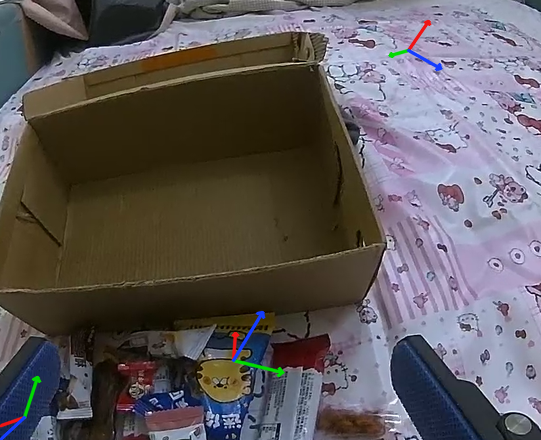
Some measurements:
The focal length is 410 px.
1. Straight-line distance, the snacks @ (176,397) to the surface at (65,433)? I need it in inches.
3.7 inches
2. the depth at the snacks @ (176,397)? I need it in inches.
9.3 inches
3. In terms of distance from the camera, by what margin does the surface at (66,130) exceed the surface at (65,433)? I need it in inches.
4.5 inches
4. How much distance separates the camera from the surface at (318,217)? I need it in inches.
14.5 inches
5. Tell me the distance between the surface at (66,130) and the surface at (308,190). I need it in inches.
9.5 inches
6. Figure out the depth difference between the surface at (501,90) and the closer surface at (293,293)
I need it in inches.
10.0 inches
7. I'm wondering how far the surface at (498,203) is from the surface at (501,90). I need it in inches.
11.3 inches
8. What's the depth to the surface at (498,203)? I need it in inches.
13.9 inches
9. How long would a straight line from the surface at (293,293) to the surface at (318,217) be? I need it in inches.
4.3 inches
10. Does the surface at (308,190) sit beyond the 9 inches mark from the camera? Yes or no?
yes
